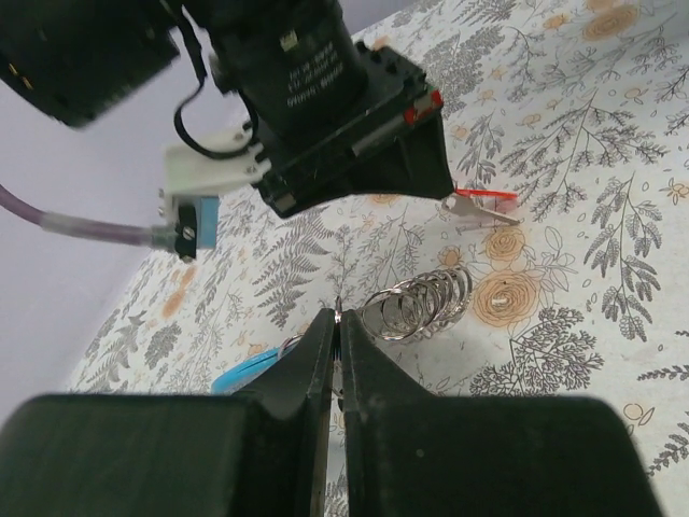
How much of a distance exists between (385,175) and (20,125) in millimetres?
607

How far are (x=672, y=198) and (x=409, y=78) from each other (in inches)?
6.42

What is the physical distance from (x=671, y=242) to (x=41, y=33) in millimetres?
289

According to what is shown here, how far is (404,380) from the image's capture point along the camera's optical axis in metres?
0.084

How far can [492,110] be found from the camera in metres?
0.363

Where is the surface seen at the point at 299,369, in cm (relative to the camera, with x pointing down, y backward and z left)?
(2.3, -9.0, 1.0)

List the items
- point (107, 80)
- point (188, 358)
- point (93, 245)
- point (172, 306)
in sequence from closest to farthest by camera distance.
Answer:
point (107, 80), point (188, 358), point (172, 306), point (93, 245)

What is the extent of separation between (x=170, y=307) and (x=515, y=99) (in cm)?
44.4

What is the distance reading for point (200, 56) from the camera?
7.03 inches

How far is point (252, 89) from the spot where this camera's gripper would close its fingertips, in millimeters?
107

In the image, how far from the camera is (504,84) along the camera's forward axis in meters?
0.374

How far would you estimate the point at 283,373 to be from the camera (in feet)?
0.290

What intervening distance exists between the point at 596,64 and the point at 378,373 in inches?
13.64

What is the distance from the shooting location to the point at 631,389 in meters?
0.191

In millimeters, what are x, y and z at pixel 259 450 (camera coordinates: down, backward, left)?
(17, -38, 8)

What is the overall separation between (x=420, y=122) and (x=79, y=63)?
141 millimetres

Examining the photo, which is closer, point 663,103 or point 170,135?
point 663,103

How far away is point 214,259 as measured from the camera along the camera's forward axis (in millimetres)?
520

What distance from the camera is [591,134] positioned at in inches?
11.25

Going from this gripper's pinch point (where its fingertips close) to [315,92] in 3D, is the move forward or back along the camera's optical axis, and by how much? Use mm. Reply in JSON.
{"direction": "forward", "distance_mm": 32}

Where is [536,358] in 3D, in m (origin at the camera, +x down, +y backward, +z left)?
(0.051, -0.224, -0.102)

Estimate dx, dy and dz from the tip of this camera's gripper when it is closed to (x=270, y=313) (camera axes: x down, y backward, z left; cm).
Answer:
(2.8, -23.9, 6.7)

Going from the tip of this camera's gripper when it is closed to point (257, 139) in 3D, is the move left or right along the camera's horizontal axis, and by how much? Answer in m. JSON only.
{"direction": "left", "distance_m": 0.043}

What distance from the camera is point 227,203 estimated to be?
0.596m

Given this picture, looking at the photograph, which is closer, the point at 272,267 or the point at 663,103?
the point at 663,103

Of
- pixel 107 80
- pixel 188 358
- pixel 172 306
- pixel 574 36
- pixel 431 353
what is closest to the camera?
pixel 107 80

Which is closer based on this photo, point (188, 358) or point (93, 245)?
point (188, 358)
